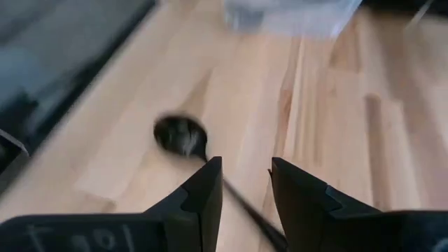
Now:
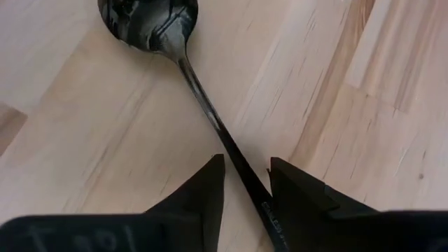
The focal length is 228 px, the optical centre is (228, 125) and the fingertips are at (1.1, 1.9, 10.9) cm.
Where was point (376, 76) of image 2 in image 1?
[300, 152]
